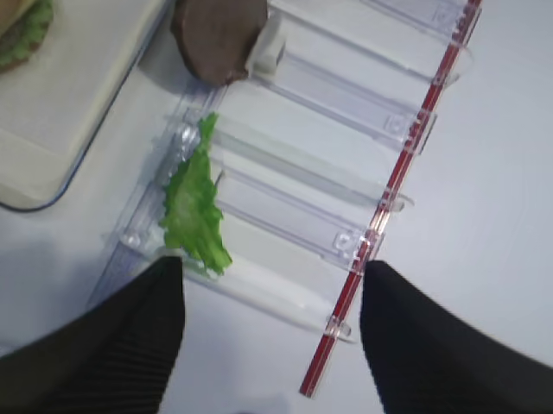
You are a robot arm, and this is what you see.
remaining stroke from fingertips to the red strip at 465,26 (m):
0.286
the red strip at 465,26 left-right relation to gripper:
right
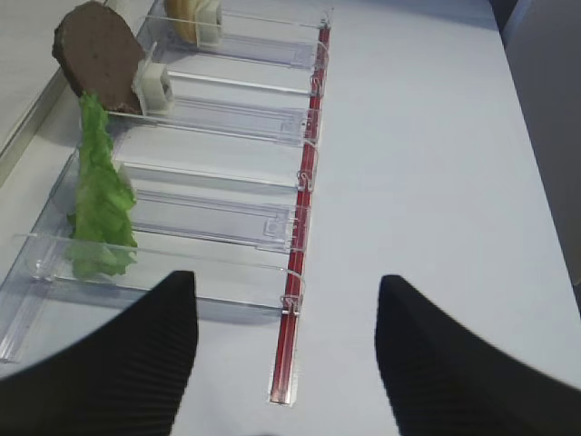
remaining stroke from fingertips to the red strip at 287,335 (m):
0.129
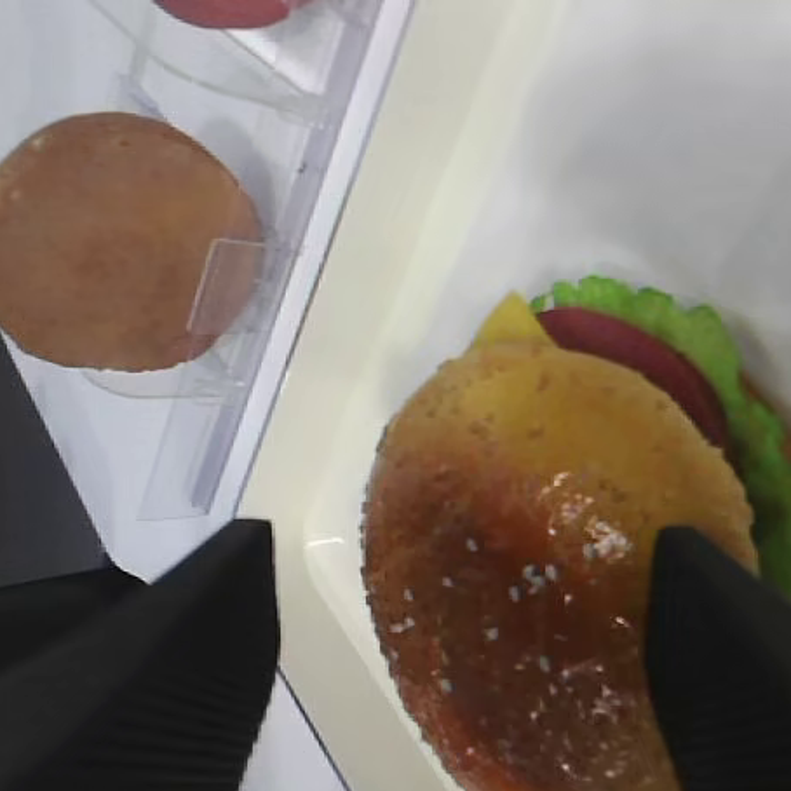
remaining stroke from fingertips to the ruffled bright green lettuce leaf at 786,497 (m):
0.034
